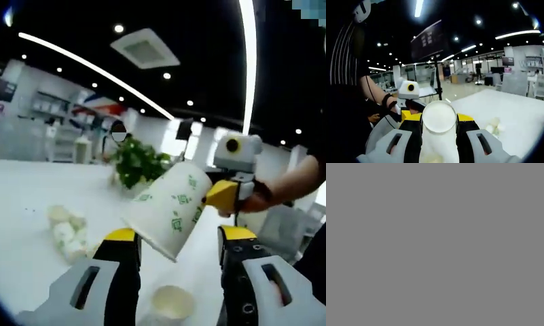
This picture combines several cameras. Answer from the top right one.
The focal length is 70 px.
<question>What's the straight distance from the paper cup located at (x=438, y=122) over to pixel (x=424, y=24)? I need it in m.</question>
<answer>~2.713 m</answer>
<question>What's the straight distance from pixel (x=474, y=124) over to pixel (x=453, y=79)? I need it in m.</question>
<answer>~5.588 m</answer>
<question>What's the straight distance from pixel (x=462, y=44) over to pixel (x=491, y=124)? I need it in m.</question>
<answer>~4.512 m</answer>
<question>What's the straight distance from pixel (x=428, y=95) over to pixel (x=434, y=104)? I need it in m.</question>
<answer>~0.570 m</answer>
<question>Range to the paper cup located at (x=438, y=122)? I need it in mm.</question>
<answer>Its depth is about 95 mm.</answer>
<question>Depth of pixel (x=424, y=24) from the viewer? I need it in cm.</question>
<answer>About 183.1 cm.</answer>
